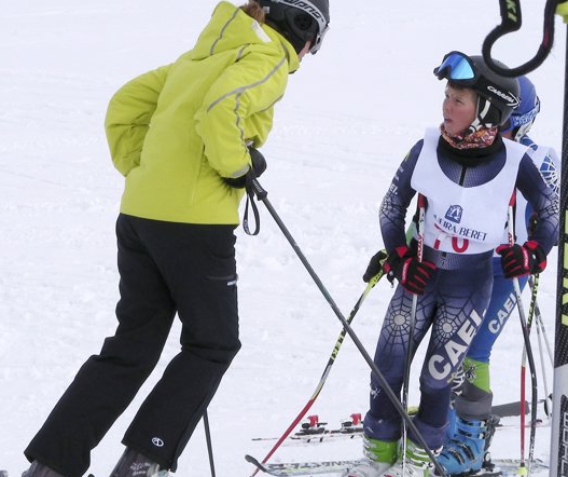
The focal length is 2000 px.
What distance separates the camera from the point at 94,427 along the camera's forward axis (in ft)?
25.7

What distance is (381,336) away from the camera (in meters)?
9.29

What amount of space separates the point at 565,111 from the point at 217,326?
279 cm

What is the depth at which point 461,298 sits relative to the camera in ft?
29.6

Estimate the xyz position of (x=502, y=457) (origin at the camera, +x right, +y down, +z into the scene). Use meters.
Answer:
(1.21, 1.21, 11.07)

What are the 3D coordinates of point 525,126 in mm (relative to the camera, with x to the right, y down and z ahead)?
(1211, -560, 10053)

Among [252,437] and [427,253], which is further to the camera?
[252,437]

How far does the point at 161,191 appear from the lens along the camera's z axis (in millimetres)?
7748

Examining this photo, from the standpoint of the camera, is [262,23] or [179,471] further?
[179,471]

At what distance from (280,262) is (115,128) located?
948 cm

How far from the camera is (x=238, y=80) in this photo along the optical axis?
7.37 metres

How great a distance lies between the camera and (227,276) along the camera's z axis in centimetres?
792

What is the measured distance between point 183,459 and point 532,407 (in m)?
2.41

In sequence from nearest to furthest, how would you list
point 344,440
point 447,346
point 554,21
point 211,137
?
1. point 554,21
2. point 211,137
3. point 447,346
4. point 344,440

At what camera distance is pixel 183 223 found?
771 cm

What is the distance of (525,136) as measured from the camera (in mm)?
10326

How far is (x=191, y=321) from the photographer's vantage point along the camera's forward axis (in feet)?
25.8

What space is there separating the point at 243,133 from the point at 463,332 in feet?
6.45

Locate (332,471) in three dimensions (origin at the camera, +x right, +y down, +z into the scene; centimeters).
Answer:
(24, 114, 979)

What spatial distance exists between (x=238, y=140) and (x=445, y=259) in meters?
1.87

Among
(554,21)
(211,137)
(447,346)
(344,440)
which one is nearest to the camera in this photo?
(554,21)

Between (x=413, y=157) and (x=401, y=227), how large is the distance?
0.41 m

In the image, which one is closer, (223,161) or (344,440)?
(223,161)
